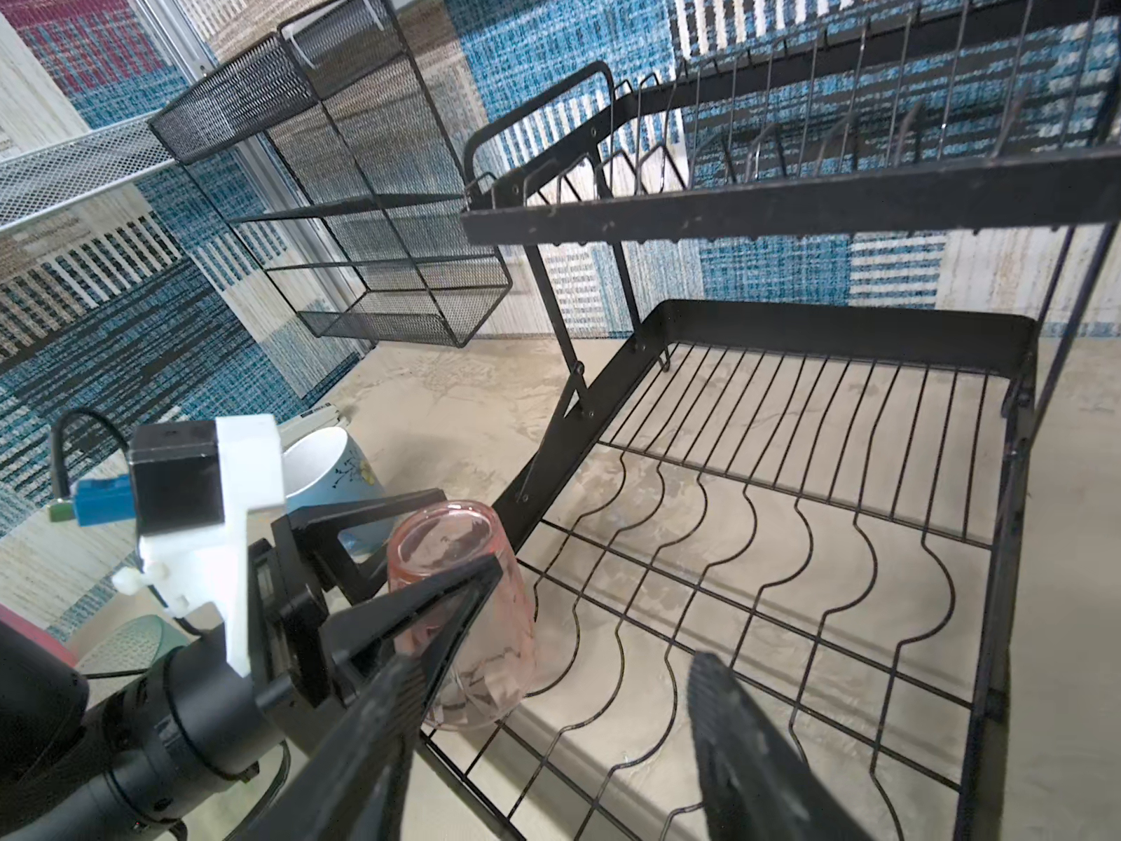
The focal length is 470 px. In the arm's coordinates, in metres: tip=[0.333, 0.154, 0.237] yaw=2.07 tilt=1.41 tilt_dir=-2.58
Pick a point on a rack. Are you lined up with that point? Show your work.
Rack: at (764, 500)
Where the gripper would land if lowered vertically: below the picture
Offset right in the picture ≈ 0.096 m
Offset up in the picture ≈ 0.207 m
Picture right, in the arm's axes = (cos(yaw), sin(yaw)) = (cos(2.07), sin(2.07)) = (-0.479, 0.878)
Picture up, in the arm's axes = (-sin(yaw), cos(yaw)) = (-0.878, -0.479)
Move = offset right * picture right + offset up * picture up = 0.096 * (-0.479, 0.878) + 0.207 * (-0.878, -0.479) = (-0.228, -0.015) m
Target = tip + move = (0.333, 0.154) + (-0.228, -0.015) = (0.105, 0.139) m
Length of the move = sqrt((-0.228)^2 + (-0.015)^2) = 0.228 m
Lined up (within 0.02 m)? 0.228 >= 0.02, so no
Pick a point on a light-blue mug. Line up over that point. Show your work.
Light-blue mug: at (320, 480)
Where the gripper would land if lowered vertically: below the picture
Offset right in the picture ≈ -0.253 m
Offset up in the picture ≈ 0.248 m
Picture right, in the arm's axes = (cos(yaw), sin(yaw)) = (cos(2.07), sin(2.07)) = (-0.479, 0.878)
Picture up, in the arm's axes = (-sin(yaw), cos(yaw)) = (-0.878, -0.479)
Move = offset right * picture right + offset up * picture up = -0.253 * (-0.479, 0.878) + 0.248 * (-0.878, -0.479) = (-0.097, -0.341) m
Target = tip + move = (0.333, 0.154) + (-0.097, -0.341) = (0.236, -0.187) m
Length of the move = sqrt((-0.097)^2 + (-0.341)^2) = 0.355 m
Lined up before the move (within 0.02 m)? 0.355 >= 0.02, so no
